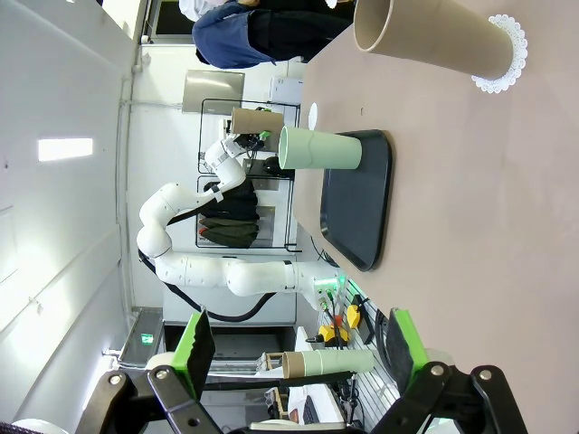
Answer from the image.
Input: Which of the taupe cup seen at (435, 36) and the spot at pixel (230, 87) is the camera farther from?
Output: Probably the spot at pixel (230, 87).
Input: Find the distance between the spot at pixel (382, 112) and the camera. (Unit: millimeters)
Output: Its depth is about 557 millimeters.
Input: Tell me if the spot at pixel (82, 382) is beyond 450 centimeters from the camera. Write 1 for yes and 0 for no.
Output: 0
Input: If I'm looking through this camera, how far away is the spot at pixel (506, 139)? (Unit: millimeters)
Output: Its depth is about 283 millimeters.
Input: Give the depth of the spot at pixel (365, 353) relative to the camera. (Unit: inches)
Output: Close to 33.9 inches.
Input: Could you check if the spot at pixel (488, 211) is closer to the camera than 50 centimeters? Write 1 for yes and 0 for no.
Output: 1
